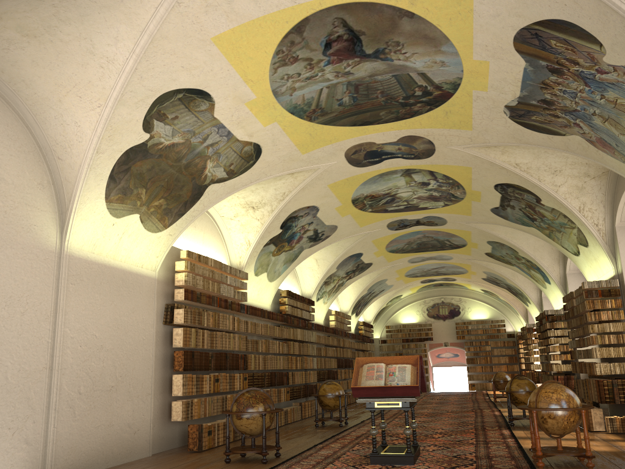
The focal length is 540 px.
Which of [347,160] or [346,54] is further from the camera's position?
[347,160]

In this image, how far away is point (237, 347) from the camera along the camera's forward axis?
15901 millimetres

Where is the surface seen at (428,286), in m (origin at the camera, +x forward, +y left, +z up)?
(39.28, -8.44, -2.96)

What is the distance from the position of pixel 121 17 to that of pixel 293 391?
15348 millimetres

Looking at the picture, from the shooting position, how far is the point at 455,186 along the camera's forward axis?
56.6 feet

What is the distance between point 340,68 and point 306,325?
14.1 metres

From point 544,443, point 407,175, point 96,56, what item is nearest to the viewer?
point 96,56

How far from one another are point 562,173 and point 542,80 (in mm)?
5084

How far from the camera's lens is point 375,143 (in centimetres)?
1416

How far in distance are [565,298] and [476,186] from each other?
4564 mm

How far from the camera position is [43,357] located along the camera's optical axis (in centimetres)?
947

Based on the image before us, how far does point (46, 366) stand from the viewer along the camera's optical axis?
9.52m

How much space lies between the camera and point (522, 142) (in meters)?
12.6

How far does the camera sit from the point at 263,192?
15.8 m

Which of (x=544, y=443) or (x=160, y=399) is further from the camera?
(x=160, y=399)

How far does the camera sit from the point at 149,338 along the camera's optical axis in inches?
493

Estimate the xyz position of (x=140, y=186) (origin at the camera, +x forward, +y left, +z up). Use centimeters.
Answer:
(1129, 360, 123)

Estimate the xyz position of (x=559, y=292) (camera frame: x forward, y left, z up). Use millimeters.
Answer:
(22408, -10248, -1965)

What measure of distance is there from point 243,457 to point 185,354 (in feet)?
9.36

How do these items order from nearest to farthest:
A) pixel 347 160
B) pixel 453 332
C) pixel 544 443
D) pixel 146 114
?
pixel 146 114, pixel 544 443, pixel 347 160, pixel 453 332

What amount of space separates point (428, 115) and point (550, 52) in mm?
3844

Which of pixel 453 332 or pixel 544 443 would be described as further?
pixel 453 332

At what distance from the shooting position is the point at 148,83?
9367mm
